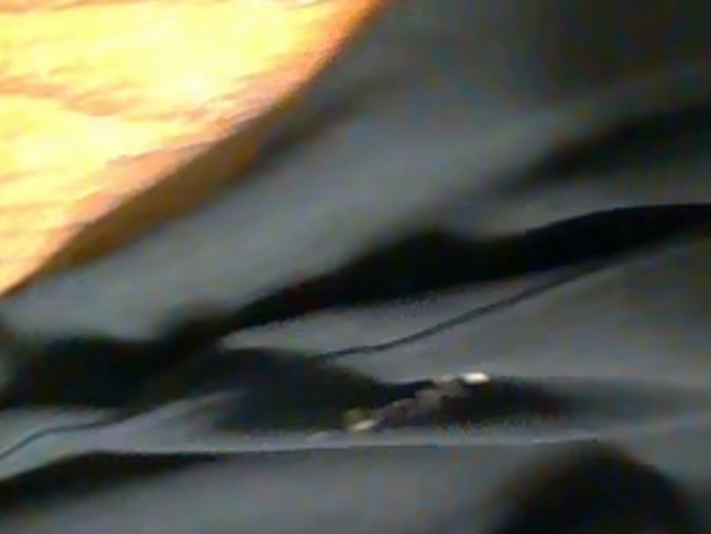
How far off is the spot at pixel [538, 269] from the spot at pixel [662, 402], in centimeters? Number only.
3.5
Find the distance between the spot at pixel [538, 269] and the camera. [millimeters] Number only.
165
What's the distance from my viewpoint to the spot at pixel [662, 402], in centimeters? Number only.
16.4
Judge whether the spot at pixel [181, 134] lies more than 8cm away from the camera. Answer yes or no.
yes
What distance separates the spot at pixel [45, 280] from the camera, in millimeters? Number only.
190
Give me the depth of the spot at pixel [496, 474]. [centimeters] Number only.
17.9
